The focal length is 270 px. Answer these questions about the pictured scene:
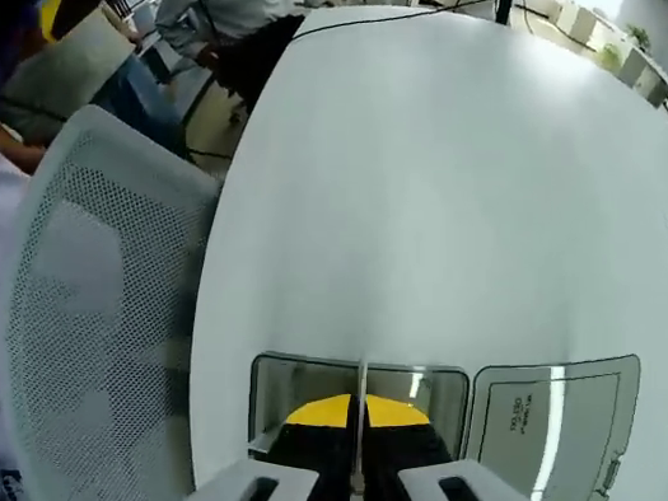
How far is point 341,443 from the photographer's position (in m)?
0.064

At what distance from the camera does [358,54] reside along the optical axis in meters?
0.286

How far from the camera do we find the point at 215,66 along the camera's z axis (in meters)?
0.842

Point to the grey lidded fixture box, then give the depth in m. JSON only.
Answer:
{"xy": [429, 392], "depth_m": 0.118}

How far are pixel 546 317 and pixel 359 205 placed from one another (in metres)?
0.171

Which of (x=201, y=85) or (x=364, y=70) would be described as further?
(x=201, y=85)

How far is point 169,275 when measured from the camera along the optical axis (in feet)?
0.669

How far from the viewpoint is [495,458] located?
3.65 inches

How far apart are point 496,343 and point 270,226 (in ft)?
0.621

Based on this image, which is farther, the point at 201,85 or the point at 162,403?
the point at 201,85

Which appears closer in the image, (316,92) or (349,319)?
(349,319)

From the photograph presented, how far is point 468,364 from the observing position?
0.495 ft

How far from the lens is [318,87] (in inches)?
10.39

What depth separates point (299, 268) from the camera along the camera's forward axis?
190 mm

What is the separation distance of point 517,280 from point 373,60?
0.985 ft

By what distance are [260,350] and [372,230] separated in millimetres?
117

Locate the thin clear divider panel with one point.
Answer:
(360, 392)

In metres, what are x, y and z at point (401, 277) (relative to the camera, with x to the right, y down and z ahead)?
(0.046, 0.018, 0.178)

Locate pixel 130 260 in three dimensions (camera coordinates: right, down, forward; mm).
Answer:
(-168, 3, 174)
